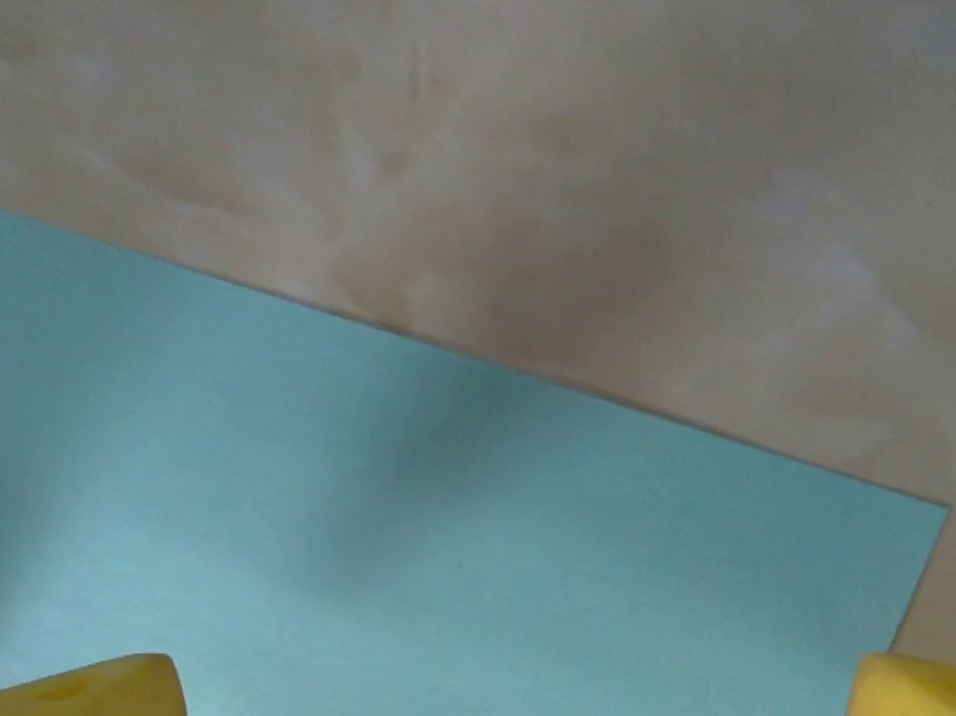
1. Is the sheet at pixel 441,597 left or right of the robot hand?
Hmm, left.
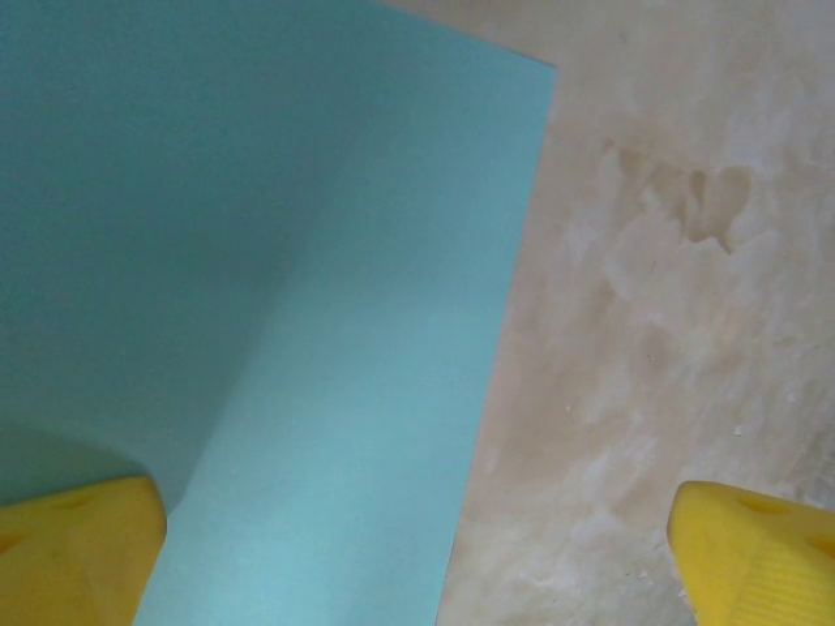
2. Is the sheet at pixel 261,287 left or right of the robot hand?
Hmm, left.
